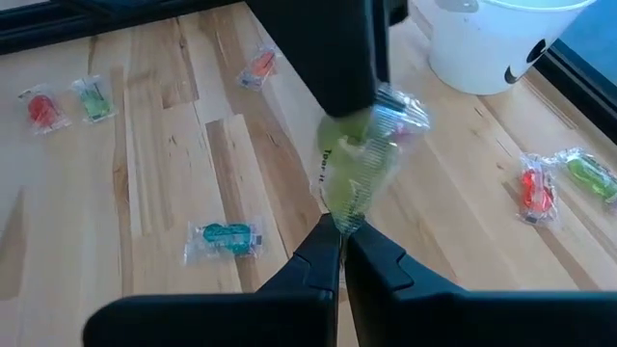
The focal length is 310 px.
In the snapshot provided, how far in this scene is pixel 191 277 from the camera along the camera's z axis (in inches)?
10.61

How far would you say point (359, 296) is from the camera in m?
0.081

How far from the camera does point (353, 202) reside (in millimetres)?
92

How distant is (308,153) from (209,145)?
10.8 centimetres

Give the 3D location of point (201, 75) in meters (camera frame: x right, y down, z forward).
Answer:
(-0.144, -0.125, 0.397)

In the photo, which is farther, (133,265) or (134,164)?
(134,164)

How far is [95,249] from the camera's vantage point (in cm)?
28.4

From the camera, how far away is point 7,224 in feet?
0.979

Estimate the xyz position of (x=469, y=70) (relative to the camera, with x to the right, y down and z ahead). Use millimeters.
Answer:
(172, -114, 344)

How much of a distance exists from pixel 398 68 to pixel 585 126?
0.706 feet

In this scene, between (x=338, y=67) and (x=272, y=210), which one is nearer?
(x=338, y=67)

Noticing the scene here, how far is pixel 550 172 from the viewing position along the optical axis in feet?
1.024

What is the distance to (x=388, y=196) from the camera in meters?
0.305

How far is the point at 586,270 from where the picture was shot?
0.265 metres

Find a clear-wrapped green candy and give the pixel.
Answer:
(359, 159)

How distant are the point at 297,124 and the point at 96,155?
0.725 ft

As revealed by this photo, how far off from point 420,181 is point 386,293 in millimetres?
269

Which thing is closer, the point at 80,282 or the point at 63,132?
the point at 80,282
